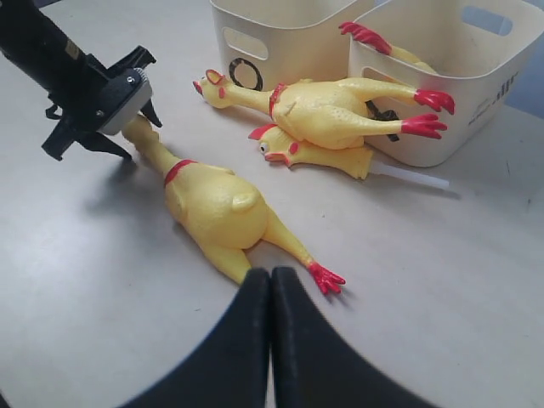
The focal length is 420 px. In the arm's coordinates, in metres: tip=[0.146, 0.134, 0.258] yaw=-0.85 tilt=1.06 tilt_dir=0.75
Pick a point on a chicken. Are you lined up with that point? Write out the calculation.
Chicken: pixel (225, 214)
Going straight down, the gripper lands: below the image
Gap right in the image ≈ -0.047 m
Gap up in the image ≈ 0.190 m
Image right, in the arm's axes = (cos(yaw), sin(yaw)) = (cos(-0.85), sin(-0.85)) = (0.660, -0.751)
Image up, in the arm's axes = (-sin(yaw), cos(yaw)) = (0.751, 0.660)
Move = gap right × image right + gap up × image up = -0.047 × (0.660, -0.751) + 0.190 × (0.751, 0.660) = (0.112, 0.161) m
Goal = tip + move = (0.146, 0.134) + (0.112, 0.161) = (0.258, 0.295) m
Length of the move = √(0.112² + 0.161²) = 0.196 m
Lined up (within 0.02 m)? 0.196 ≥ 0.02, so no
